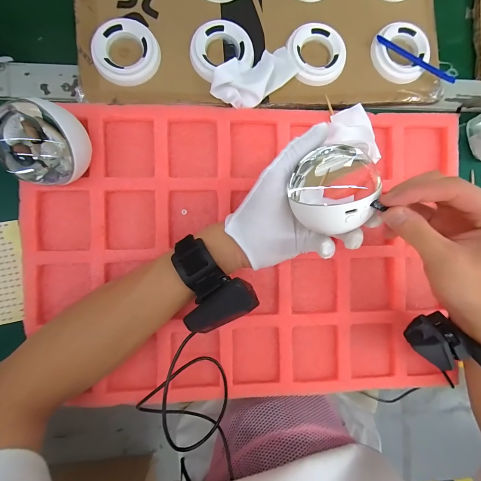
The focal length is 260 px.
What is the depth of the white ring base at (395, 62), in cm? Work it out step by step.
Edges: (400, 21), (400, 84)
True size ≈ 7.6 cm
Size in the image = 84 - 21 = 63 px
Depth = focal length * true size / size in the image = 260 * 7.6 / 63 = 31.4 cm
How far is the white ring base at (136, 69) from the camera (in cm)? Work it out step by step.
Edges: (90, 52), (160, 52)
True size ≈ 7.8 cm
Size in the image = 160 - 90 = 70 px
Depth = focal length * true size / size in the image = 260 * 7.8 / 70 = 29.0 cm
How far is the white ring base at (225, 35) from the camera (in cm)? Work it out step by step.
Edges: (189, 50), (253, 51)
True size ≈ 7.4 cm
Size in the image = sqrt((253 - 189)^2 + (51 - 50)^2) = 64 px
Depth = focal length * true size / size in the image = 260 * 7.4 / 64 = 30.1 cm
